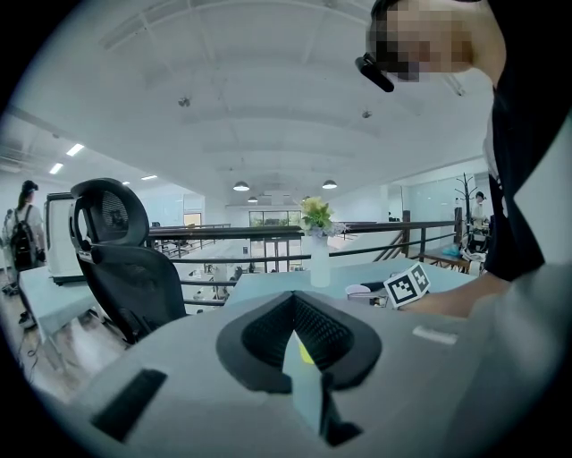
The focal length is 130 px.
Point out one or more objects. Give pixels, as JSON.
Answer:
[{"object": "office chair", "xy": [125, 258]}]

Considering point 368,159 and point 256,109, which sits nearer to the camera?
point 256,109

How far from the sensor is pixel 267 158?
14.440 ft

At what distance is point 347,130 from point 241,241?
269.89 inches

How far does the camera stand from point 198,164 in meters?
3.467

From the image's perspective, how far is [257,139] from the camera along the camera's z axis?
11.466ft

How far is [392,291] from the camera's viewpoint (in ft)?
0.794

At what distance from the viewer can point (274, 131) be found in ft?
10.698

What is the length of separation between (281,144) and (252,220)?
13.002 feet

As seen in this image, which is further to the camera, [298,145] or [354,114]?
[298,145]

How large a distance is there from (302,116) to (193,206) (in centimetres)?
461.9

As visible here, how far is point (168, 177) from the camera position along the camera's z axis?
2.538m

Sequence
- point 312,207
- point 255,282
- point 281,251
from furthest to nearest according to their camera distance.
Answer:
1. point 281,251
2. point 255,282
3. point 312,207

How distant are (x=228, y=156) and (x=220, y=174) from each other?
129.9 cm

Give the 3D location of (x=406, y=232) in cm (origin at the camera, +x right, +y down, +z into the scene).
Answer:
(293.9, 13.0, 278.4)

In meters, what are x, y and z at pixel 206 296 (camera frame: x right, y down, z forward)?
(-2.811, 2.345, 3.832)

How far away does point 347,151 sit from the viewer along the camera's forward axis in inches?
158.03

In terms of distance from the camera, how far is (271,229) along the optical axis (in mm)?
922
